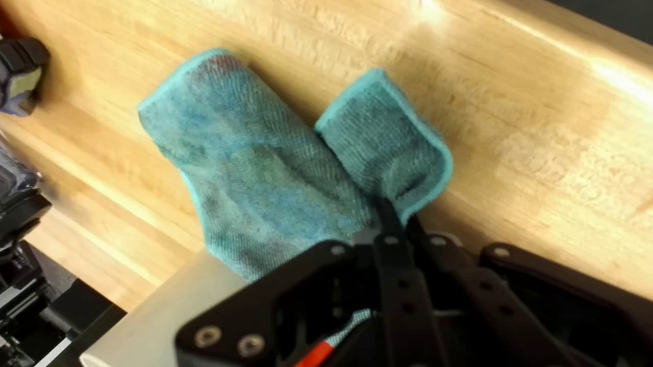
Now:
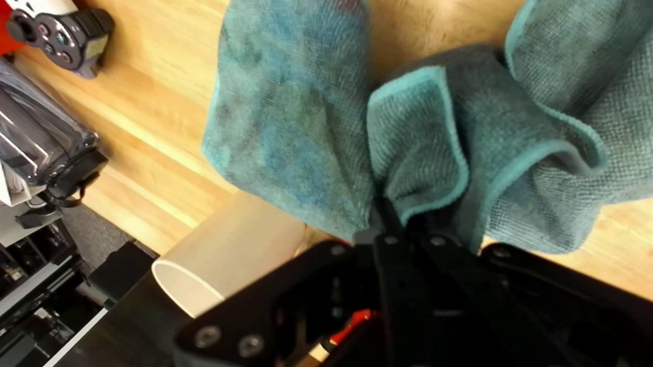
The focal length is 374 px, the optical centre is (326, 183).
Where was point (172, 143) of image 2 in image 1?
[123, 191]
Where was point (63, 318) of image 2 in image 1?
[23, 346]
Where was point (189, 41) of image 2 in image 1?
[137, 80]
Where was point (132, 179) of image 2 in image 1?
[81, 225]
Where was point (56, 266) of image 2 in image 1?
[18, 290]
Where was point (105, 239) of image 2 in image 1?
hidden
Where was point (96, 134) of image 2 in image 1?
[38, 174]
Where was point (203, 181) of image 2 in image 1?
[159, 234]
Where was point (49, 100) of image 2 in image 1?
out of view
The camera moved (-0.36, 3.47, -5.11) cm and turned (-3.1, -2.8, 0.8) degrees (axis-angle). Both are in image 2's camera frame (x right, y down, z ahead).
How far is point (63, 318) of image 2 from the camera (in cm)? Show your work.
Same point in image 1: (23, 346)
Lens distortion: small
Corrected for the turn = (23, 346) rotated by (3.1, 2.8, -0.8) degrees = (60, 321)
Disparity in x = 60 − 63 = -3 px, too small to triangulate
Depth by eye ≈ 610.6 cm
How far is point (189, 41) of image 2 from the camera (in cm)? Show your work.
Same point in image 1: (137, 80)
Lens distortion: small
Corrected for the turn = (137, 80) rotated by (3.1, 2.8, -0.8) degrees = (155, 63)
Disparity in x = 155 − 189 = -34 px
Pixels from centre = 155 − 326 = -171 px
Depth = (focal length × move right − pixels from centre × move ahead) ÷ disparity = (374 × (-0.36) − (-171) × (-5.11)) ÷ (-34) = (-134.64 − 873.81) ÷ (-34) = -1008.45 ÷ (-34) = 29.7 cm
